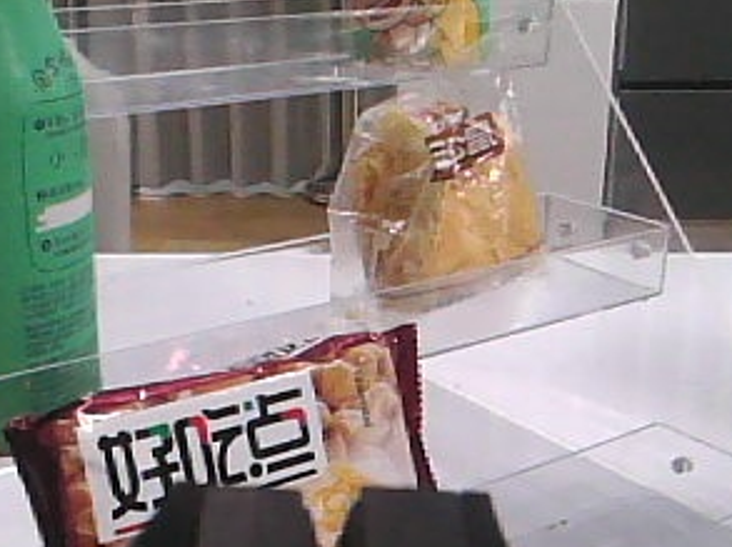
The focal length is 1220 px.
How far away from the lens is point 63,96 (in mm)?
365

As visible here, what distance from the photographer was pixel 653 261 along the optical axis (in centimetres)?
55.1

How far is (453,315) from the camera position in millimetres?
486

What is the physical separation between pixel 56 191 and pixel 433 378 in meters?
0.384

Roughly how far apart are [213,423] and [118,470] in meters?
0.033

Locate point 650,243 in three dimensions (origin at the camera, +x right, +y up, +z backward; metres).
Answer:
(0.126, 0.013, -0.549)

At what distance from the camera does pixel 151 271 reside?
901 mm

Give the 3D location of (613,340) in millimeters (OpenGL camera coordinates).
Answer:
(155, -42, -770)

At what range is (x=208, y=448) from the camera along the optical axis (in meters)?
0.366

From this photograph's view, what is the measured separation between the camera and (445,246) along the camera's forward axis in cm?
49.1

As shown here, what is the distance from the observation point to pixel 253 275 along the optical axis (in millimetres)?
884

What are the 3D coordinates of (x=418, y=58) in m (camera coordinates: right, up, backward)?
(0.023, 0.095, -0.544)

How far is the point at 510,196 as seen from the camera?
513mm

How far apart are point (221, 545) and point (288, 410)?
0.281m

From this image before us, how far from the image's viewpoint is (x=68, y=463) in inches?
13.54
